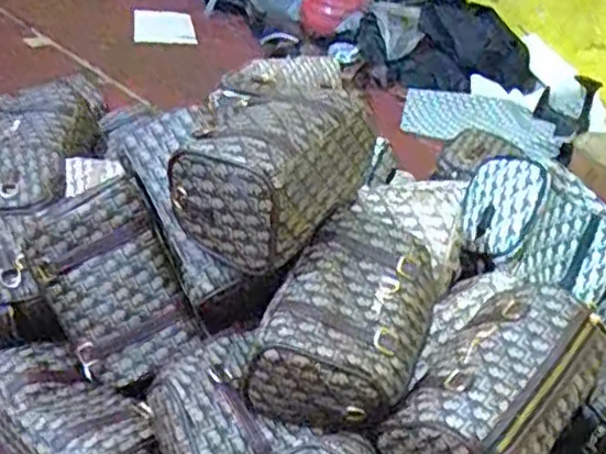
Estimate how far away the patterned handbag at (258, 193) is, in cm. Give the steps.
Edge pixels: (347, 91), (196, 244)
True size ≈ 22.3 cm
Size in pixels = sqrt((347 - 196)^2 + (244 - 91)^2) = 215 px
Focal length ≈ 730 px
Depth = focal length * true size / size in pixels = 730 * 22.3 / 215 = 75.7 cm
